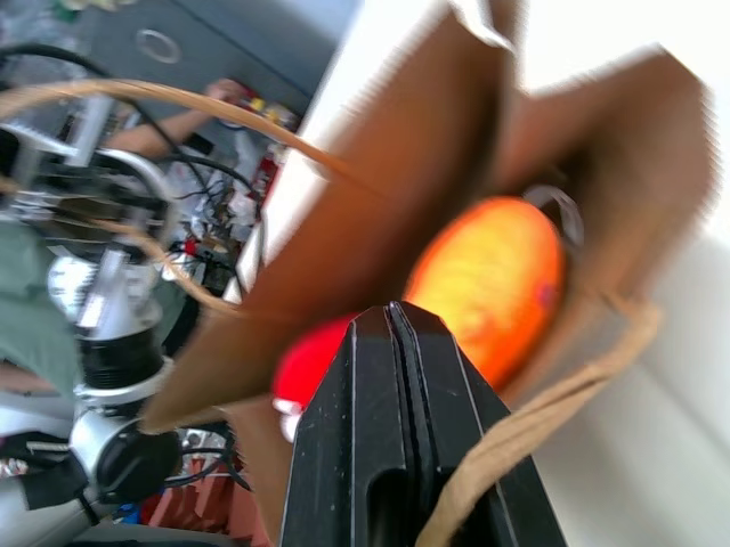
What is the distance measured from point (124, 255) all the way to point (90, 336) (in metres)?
0.061

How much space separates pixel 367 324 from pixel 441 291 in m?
0.089

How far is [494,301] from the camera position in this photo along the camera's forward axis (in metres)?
0.150

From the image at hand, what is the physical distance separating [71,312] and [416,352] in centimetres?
31.0

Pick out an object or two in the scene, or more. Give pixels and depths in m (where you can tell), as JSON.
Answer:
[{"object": "orange toy", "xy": [492, 284], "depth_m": 0.153}, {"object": "red toy", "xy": [308, 365]}]

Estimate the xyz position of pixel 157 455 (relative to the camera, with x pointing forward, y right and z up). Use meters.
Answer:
(0.331, -0.148, -0.137)

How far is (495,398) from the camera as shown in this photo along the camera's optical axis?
0.218ft

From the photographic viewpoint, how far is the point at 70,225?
231mm

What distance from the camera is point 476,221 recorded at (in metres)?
0.172

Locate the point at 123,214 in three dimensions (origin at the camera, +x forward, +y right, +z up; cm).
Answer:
(25.6, -13.4, 3.3)

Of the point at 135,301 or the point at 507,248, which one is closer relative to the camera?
the point at 507,248

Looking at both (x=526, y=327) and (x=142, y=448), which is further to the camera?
(x=142, y=448)

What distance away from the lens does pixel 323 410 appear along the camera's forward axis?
0.063m

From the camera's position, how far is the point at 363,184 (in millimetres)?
180

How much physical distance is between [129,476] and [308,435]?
1.061 ft

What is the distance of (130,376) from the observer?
12.45 inches

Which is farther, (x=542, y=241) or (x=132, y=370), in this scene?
(x=132, y=370)

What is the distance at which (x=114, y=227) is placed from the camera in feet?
0.822
